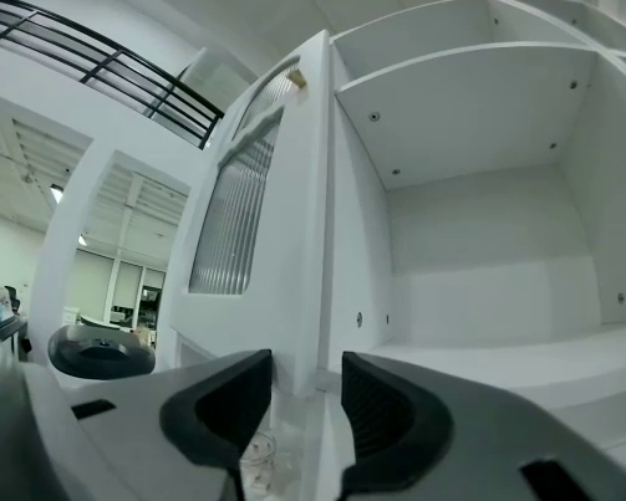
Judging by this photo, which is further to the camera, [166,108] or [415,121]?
[166,108]

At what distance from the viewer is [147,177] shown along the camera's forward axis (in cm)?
136.1

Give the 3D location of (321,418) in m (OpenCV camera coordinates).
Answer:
(0.007, 0.114, 0.101)

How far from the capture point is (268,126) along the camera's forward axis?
0.244 meters

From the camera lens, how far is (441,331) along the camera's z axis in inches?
9.91

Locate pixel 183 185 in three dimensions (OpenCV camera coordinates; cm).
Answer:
(-121.8, -62.8, 153.3)

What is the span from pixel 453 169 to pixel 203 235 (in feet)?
1.467

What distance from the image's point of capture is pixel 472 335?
0.730 feet

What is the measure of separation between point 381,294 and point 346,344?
0.411ft

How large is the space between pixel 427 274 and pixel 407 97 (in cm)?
26.8

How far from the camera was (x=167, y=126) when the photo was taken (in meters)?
1.572

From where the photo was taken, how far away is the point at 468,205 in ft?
0.914

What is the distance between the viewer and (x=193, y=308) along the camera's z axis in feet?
0.547

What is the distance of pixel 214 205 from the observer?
0.274 metres

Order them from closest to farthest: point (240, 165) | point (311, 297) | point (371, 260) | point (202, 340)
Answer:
point (311, 297) < point (202, 340) < point (371, 260) < point (240, 165)

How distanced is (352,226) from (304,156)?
0.078 metres

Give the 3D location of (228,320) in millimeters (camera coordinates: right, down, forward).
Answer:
(-64, 52, 129)

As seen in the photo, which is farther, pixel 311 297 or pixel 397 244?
pixel 397 244

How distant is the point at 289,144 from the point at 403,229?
0.869 feet

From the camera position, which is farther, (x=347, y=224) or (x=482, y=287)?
(x=482, y=287)

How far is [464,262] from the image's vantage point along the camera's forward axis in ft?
0.857

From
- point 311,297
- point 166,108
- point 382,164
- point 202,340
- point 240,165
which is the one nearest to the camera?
point 311,297

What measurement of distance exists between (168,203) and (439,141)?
2.730 meters
